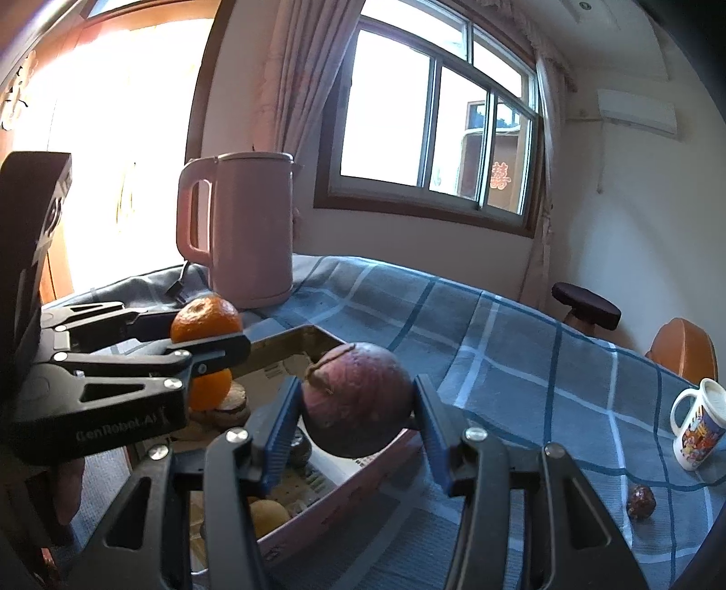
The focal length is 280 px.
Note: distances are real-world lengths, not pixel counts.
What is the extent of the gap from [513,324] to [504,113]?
208.6 cm

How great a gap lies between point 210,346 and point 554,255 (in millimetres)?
2702

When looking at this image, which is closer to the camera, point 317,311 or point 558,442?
point 558,442

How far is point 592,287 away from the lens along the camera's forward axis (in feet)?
5.664

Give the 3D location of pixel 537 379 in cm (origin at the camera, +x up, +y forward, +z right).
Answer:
(-8.2, 27.3, 21.9)

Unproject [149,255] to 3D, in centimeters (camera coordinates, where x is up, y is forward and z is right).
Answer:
(23.7, 94.3, -88.1)

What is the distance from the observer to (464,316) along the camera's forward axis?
1.185 feet

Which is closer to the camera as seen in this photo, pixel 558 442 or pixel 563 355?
pixel 558 442

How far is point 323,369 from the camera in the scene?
104 mm

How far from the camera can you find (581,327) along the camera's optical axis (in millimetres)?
1500

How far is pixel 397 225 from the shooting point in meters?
1.345

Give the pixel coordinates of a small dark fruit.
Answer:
(641, 501)

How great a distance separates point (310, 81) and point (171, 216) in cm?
76.3

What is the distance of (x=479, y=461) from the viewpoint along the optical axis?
62mm

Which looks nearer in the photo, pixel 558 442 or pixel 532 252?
pixel 558 442

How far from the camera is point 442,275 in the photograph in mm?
1629

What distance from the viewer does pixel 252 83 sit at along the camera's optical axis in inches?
29.58

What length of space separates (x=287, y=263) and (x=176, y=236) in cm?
18.6
